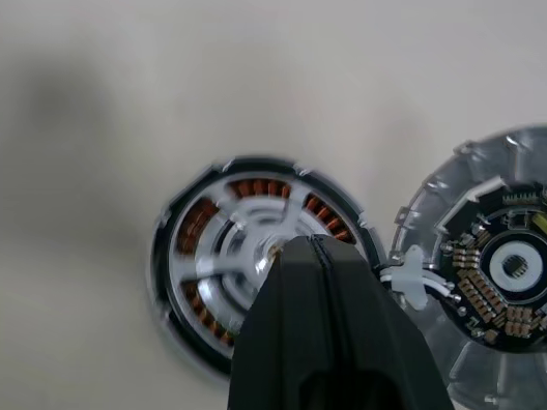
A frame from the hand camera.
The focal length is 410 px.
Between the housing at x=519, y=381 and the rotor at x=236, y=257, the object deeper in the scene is the rotor.
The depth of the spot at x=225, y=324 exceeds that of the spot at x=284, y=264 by 0.066m.
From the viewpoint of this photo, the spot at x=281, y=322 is 0.064m away.
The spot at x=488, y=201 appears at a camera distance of 0.139m.
